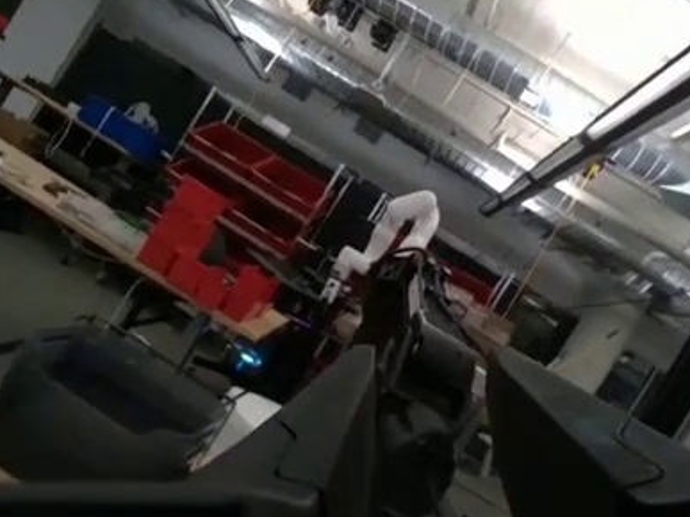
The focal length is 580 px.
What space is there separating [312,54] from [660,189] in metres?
2.74

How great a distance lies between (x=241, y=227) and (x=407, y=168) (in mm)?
1468

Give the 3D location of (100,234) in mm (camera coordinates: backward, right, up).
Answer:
(-2283, -933, 91)

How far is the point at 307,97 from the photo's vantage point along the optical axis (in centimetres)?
475.5

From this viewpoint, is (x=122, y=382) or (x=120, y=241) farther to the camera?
(x=120, y=241)

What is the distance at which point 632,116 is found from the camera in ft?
7.77

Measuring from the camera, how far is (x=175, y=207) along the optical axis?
7.343 ft

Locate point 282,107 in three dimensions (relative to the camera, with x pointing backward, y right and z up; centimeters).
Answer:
(-473.9, -49.4, 121.1)

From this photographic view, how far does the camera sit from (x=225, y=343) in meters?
3.62

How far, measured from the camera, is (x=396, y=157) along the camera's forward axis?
4.68m

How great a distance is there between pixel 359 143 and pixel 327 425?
471.6 centimetres

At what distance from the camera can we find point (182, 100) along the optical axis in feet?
15.32

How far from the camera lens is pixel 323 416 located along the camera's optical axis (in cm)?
7.5

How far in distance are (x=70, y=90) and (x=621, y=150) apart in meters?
4.02

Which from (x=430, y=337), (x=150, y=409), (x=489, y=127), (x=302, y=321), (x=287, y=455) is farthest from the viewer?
(x=489, y=127)

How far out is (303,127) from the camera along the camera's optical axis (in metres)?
4.70

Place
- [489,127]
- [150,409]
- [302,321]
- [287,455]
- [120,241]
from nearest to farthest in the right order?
[287,455], [150,409], [120,241], [302,321], [489,127]

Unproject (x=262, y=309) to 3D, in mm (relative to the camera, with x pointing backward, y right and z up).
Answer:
(-2551, -354, -223)

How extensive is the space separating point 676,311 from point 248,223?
11.402 feet

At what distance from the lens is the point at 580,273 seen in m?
4.60

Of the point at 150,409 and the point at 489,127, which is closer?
the point at 150,409

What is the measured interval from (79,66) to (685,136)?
4.41 metres

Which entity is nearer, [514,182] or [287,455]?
[287,455]
